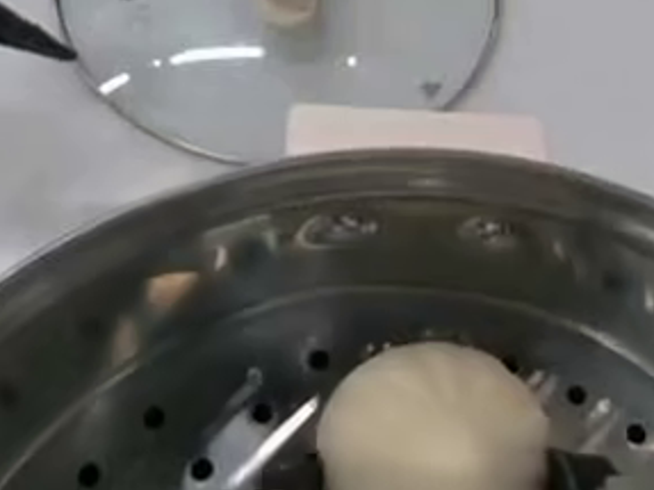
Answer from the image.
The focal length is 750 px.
farther one between the spot at (288, 356) and the spot at (372, 192): spot at (288, 356)
estimated depth of the spot at (616, 329) (mm): 221
the spot at (197, 35) behind the spot at (233, 406) (depth) (mm): 235
the spot at (317, 21) depth estimate (mm): 483
measured distance the spot at (372, 192) to the spot at (233, 213) (mm): 37
camera range to the spot at (233, 213) (mm): 198
